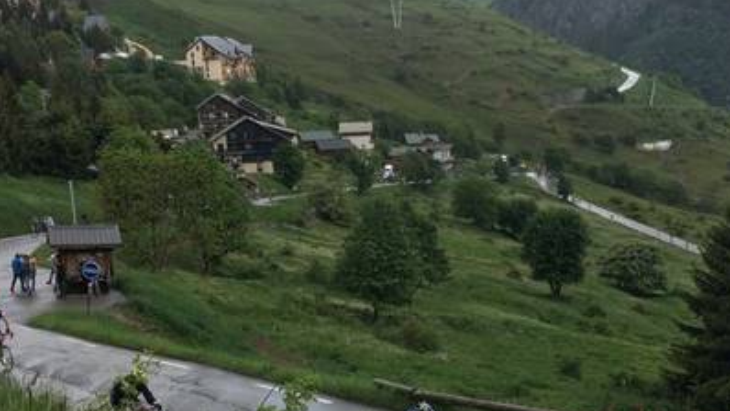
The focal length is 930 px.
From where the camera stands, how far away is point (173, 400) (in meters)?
22.4

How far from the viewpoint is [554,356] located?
155ft

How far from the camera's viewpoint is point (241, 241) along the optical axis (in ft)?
176

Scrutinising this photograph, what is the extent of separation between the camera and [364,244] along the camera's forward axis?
174 feet

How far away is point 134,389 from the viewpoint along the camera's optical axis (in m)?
10.8

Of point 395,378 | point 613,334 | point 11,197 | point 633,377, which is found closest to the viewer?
point 395,378

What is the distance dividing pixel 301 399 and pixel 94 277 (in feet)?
101

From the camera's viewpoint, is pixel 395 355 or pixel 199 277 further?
pixel 199 277

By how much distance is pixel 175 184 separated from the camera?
50.4 meters

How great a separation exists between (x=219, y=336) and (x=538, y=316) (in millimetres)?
32507

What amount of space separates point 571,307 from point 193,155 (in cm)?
3220

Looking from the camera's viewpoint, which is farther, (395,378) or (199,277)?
(199,277)

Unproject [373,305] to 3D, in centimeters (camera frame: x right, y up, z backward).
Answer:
(49, -563, -5230)

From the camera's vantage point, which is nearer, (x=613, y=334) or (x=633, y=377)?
(x=633, y=377)

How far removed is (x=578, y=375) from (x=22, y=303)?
24.8 metres

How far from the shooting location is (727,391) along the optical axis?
3669 cm

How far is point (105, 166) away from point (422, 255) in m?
22.7

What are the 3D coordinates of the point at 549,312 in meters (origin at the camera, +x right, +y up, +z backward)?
(13.06, -7.60, -65.03)

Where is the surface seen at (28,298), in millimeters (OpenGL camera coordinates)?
(-13695, -3818, -39113)

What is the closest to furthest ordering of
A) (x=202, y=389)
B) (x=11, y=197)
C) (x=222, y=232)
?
(x=202, y=389), (x=222, y=232), (x=11, y=197)

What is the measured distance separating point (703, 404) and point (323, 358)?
16060 millimetres

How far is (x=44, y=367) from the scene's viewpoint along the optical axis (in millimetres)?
25669

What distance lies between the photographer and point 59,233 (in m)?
38.5
